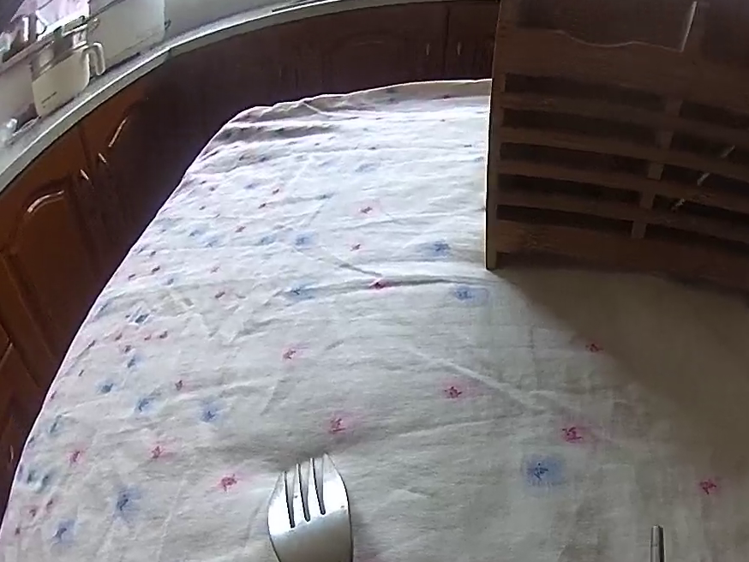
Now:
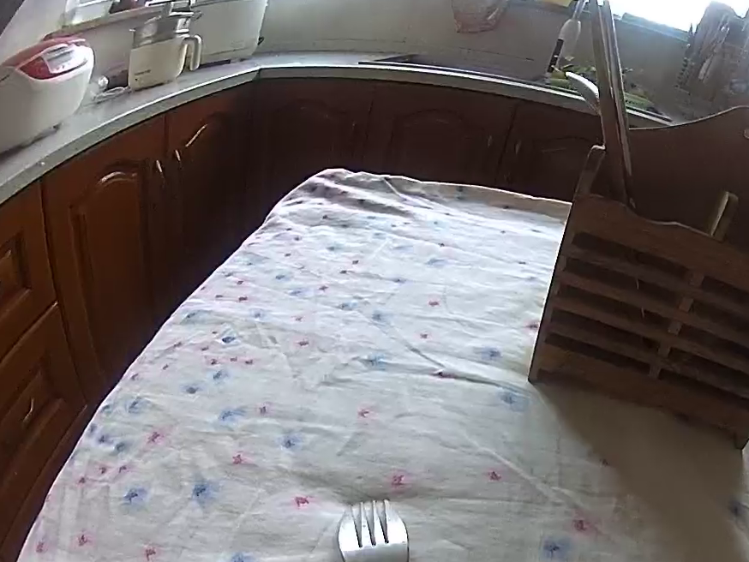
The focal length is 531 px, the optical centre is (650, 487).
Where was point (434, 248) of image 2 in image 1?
[364, 154]
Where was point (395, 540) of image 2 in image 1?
[333, 505]
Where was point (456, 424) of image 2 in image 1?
[400, 338]
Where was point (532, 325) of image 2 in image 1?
[483, 205]
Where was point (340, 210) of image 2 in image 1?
[258, 146]
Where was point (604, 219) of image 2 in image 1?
[539, 53]
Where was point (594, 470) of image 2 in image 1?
[580, 360]
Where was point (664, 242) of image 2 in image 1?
[623, 66]
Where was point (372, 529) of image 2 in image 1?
[306, 497]
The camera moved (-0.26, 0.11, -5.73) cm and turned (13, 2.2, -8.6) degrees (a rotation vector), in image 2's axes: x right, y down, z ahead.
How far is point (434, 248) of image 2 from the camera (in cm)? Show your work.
Match in image 1: (364, 154)
Lens distortion: too large to triangulate
Depth ≈ 36.5 cm
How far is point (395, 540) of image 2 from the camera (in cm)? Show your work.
Match in image 1: (333, 505)
Lens distortion: too large to triangulate
Depth ≈ 18.8 cm
